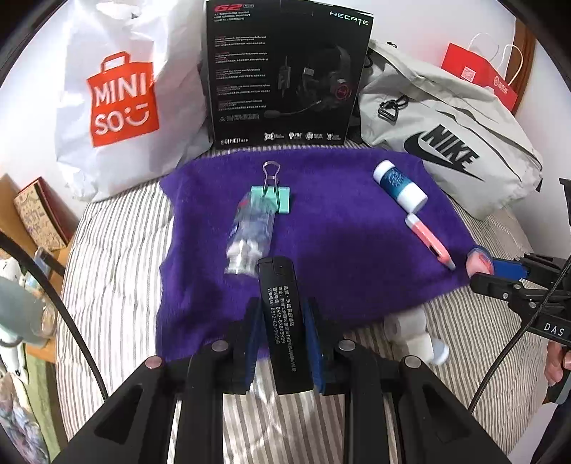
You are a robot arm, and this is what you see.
[INFO] camera depth of the striped bedding at pixel (x=117, y=285): 0.179 m
[INFO] measured depth of the purple towel at pixel (x=339, y=242): 0.224 m
[INFO] the point at (x=221, y=157) depth value: 0.246 m
[INFO] the teal binder clip at pixel (x=273, y=197) depth estimate: 0.234 m
[INFO] camera depth of the blue-and-white bottle at pixel (x=400, y=187): 0.250 m
[INFO] depth at the black lighter at pixel (x=280, y=307): 0.115 m
[INFO] camera depth of the grey Nike bag at pixel (x=450, y=142): 0.244 m
